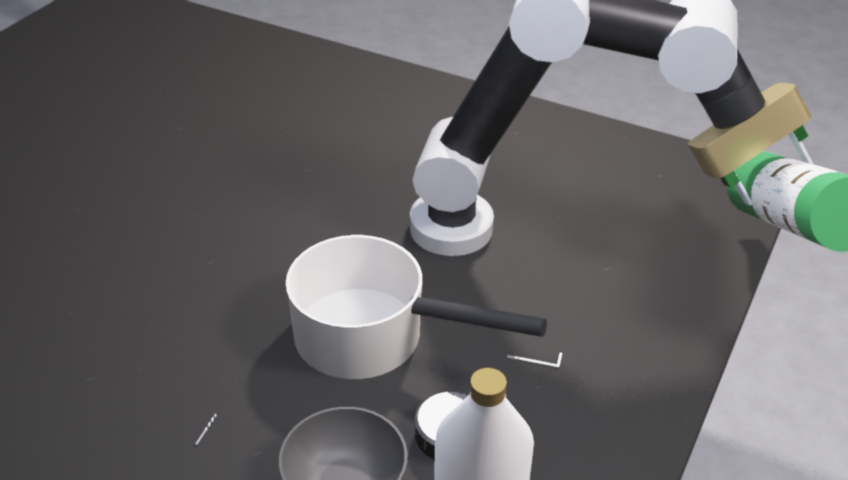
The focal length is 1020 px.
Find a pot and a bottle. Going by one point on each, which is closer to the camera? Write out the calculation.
Pot: at (367, 296), depth ≈ 138.6 cm
Bottle: at (796, 198), depth ≈ 120.2 cm
Compare the depths: 120.2 < 138.6
Closer to the camera: bottle
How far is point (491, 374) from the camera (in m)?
0.868
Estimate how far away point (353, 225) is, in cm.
150.9
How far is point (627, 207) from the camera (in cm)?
154.7
